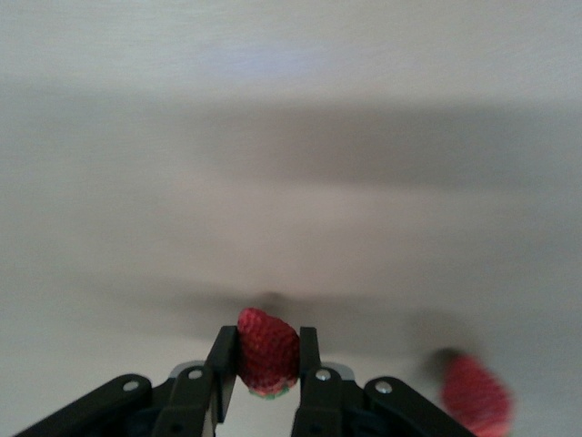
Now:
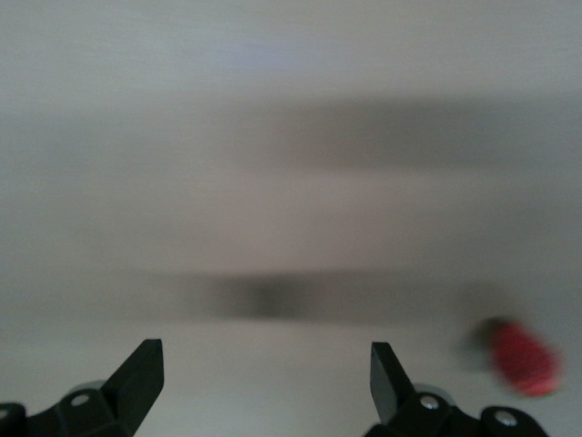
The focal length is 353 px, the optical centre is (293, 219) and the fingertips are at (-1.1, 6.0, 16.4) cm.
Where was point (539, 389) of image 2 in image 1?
[489, 435]
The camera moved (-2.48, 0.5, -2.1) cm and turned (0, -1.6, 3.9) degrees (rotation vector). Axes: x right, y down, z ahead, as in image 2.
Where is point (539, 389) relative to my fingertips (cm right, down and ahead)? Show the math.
In image 1: (489, 435)
Lens distortion: small
Corrected for the turn = (489, 435) rotated by (0, 1.6, -3.9) degrees = (517, 424)
Disparity in y = 424 - 389 = 35 px
Pixels from centre = 424 - 219 = 205 px
Depth = (focal length × move down - pixels from centre × move ahead) / disparity = (353 × 0.5 - 205 × (-2.1)) / 35 = (176.5 - (-430.5)) / 35 = 607 / 35 = 17.3 cm
Right of the camera ≈ 12.2 cm
Down from the camera ≈ 8.4 cm
Offset = (right, down, depth) - fingertips = (12.2, 8.4, 17.3) - (-1.1, 6.0, 16.4) = (13.3, 2.4, 0.9) cm
Would the fingertips close on that exact spot? no
